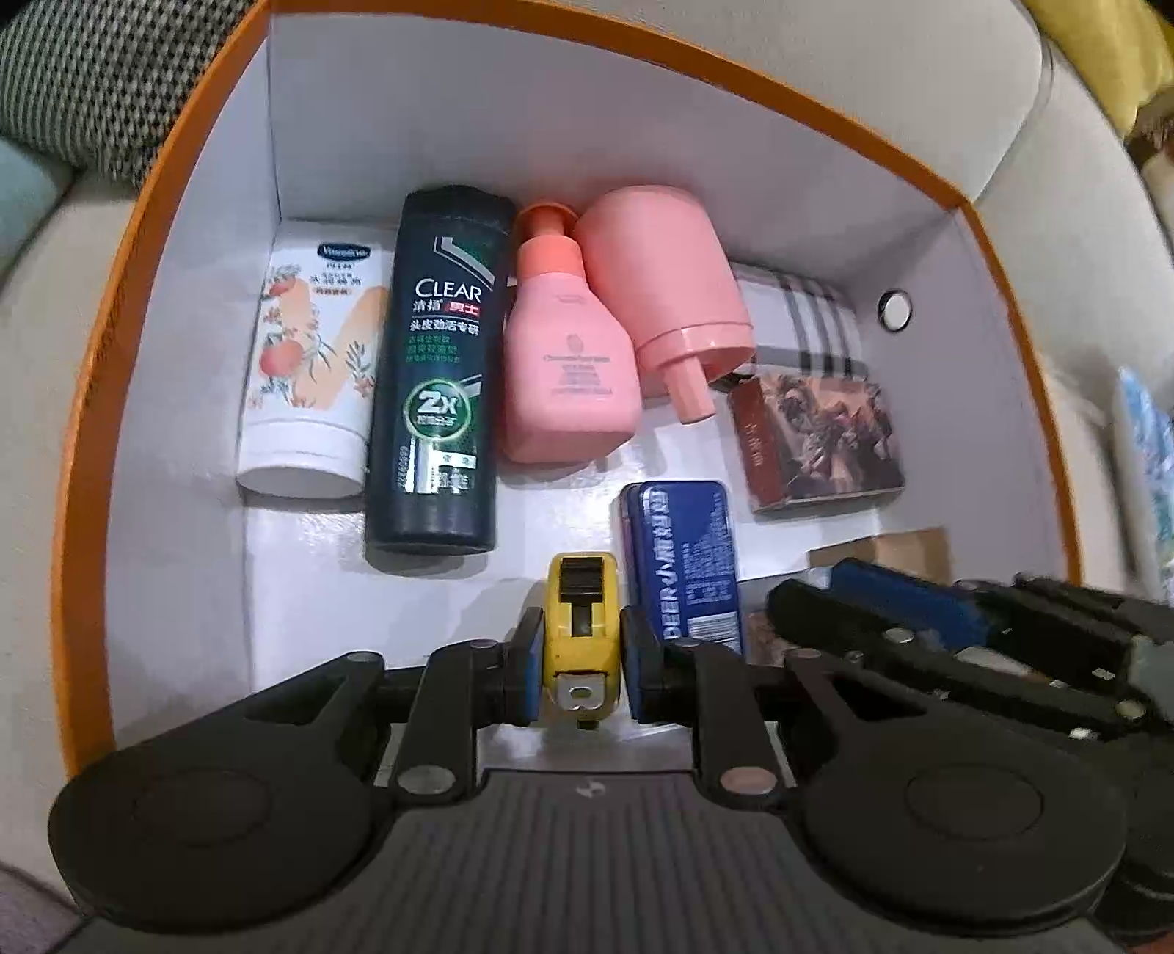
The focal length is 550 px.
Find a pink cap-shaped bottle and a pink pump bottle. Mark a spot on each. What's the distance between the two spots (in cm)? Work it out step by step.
Pink cap-shaped bottle: pixel (661, 294), depth ≈ 17.9 cm
Pink pump bottle: pixel (569, 353), depth ≈ 16.6 cm
Difference across the image ≈ 3.9 cm
Depth difference = 17.9 - 16.6 = 1.3 cm
Straight-line distance = √(difference across the image² + depth difference²) = √(3.9² + 1.3²) = 4.1 cm
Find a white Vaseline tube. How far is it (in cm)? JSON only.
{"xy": [309, 368], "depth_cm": 14.7}
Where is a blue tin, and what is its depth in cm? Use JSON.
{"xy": [683, 573], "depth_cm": 19.7}
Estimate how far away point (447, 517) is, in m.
0.151
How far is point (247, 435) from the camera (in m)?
0.136
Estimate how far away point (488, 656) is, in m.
0.103
